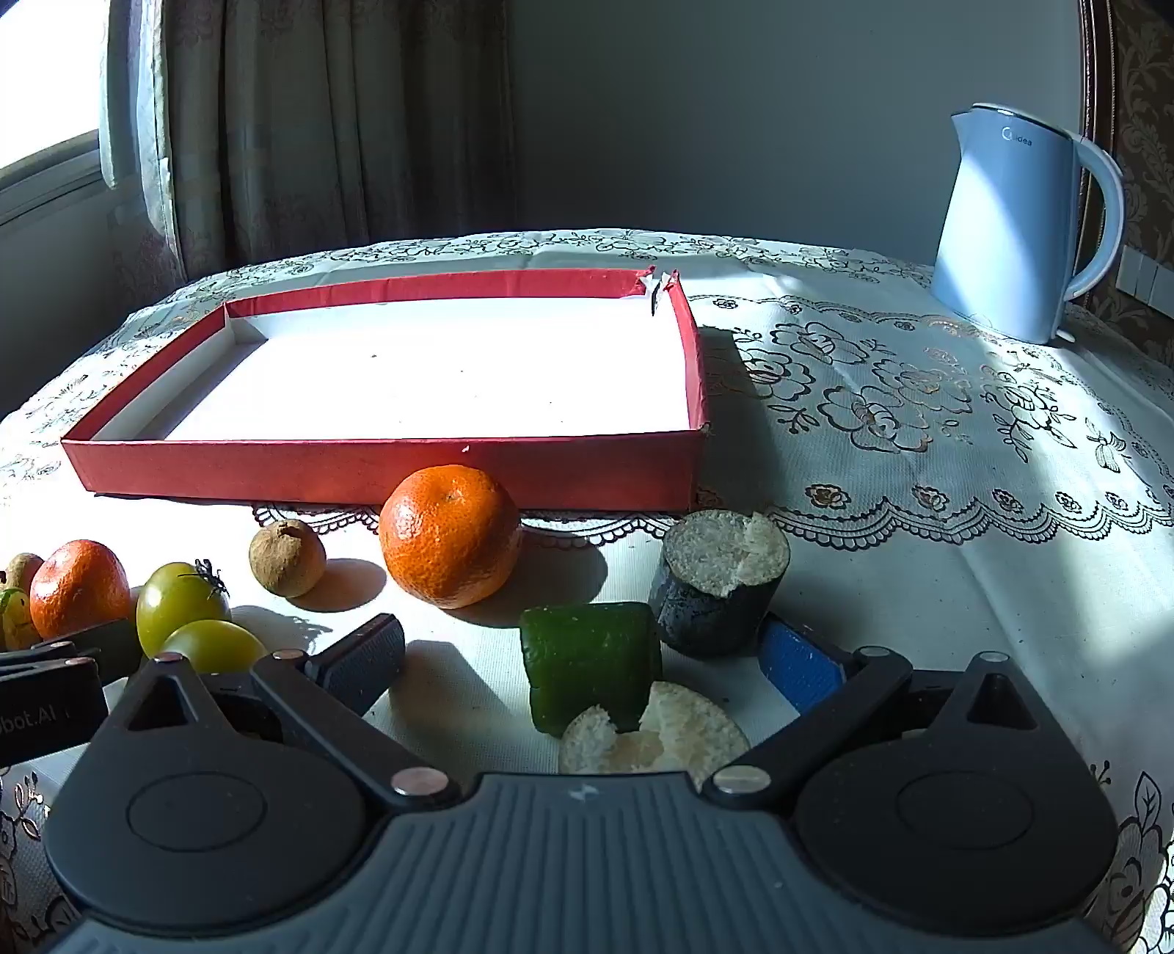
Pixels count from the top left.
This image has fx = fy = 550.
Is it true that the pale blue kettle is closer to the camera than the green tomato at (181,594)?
no
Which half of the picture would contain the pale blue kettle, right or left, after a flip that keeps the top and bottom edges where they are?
left
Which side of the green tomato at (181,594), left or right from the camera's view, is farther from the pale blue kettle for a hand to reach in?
left
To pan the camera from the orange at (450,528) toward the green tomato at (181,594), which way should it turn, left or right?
left
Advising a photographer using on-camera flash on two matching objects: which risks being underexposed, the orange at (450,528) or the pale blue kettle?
the pale blue kettle
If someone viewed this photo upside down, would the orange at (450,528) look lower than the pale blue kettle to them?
no
